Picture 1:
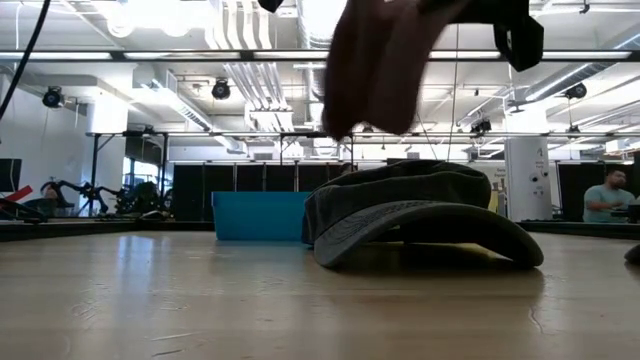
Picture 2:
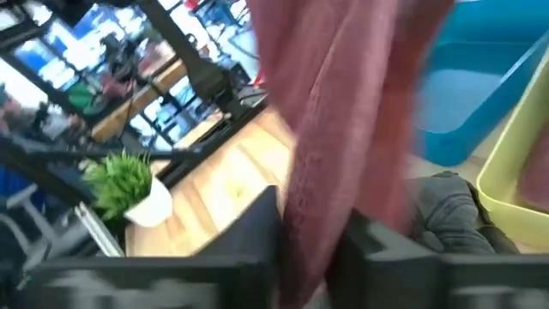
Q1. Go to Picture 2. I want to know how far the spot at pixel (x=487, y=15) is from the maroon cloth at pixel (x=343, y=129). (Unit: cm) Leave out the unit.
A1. 47.2

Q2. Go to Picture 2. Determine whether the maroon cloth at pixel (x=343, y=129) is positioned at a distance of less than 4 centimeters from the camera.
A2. no

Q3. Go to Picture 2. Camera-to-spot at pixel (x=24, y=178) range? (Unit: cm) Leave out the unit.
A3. 48.0

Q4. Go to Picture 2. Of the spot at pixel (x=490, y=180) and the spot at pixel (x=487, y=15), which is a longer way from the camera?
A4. spot at pixel (x=487, y=15)

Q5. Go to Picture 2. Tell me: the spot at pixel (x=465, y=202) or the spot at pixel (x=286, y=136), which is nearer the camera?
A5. spot at pixel (x=465, y=202)

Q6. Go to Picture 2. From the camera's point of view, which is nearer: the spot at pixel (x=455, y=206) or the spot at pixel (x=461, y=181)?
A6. spot at pixel (x=455, y=206)

